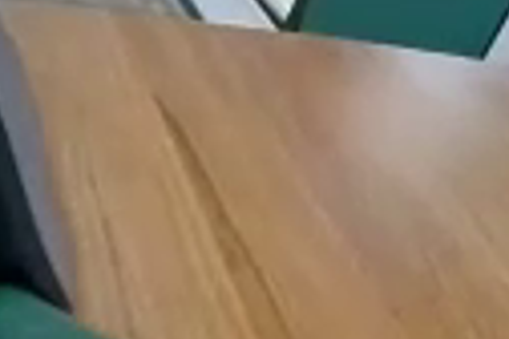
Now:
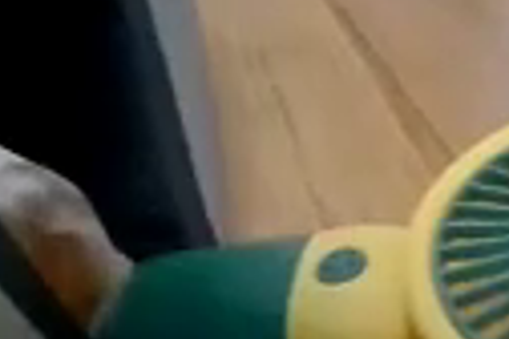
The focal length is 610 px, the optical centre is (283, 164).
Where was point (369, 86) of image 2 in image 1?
[186, 198]
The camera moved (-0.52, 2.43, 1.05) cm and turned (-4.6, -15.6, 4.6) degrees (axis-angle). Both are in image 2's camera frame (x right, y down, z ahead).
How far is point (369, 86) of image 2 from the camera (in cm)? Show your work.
In image 1: (186, 198)
Lens distortion: small
Corrected for the turn = (186, 198) rotated by (4.6, 15.6, -4.6) degrees = (354, 150)
Shift in y = 150 - 86 = 64 px
Pixels from centre = 150 - 164 = -14 px
Depth = (focal length * move down - pixels from centre * move ahead) / shift = (610 * 2.43 - (-14) * 1.05) / 64 = (1482.3 - (-14.7)) / 64 = 1497 / 64 = 23.4 cm
